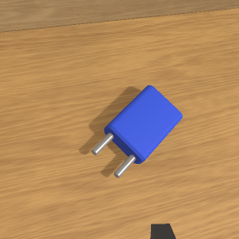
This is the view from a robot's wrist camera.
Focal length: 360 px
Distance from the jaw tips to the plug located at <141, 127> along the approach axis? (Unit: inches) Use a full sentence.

Moving straight along its axis, the tool tip reaches the level of the plug located at <141, 127> after 3.7 in.

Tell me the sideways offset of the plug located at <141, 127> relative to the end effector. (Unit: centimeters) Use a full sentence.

The side-to-side move that centers the gripper on the plug located at <141, 127> is 5.2 cm right.

